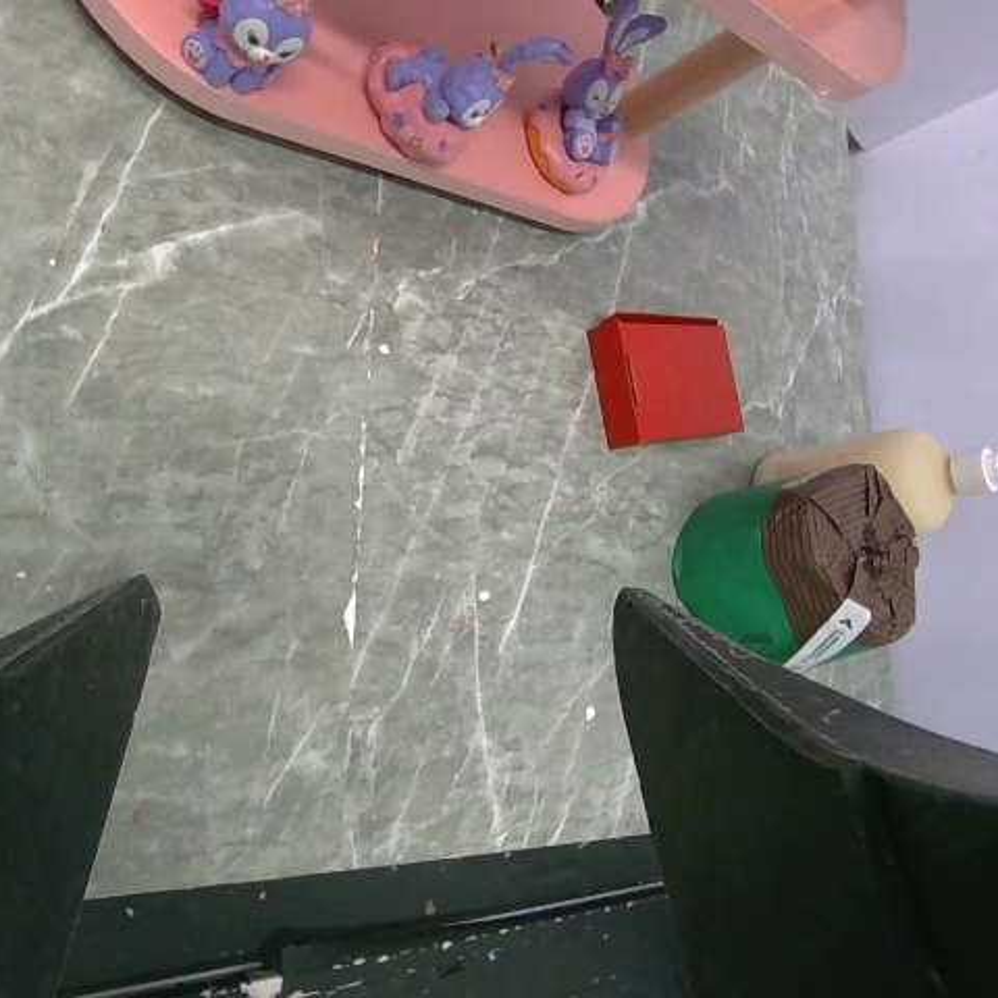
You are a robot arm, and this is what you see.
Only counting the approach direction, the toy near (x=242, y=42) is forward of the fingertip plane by 26.6 centimetres.
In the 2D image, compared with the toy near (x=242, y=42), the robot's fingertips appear lower.
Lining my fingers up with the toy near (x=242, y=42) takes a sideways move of 6.6 centimetres to the left.
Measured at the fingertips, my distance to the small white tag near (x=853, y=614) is 41.2 centimetres.
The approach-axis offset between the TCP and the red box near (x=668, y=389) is 32.2 centimetres.
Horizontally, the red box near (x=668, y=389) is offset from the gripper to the right.
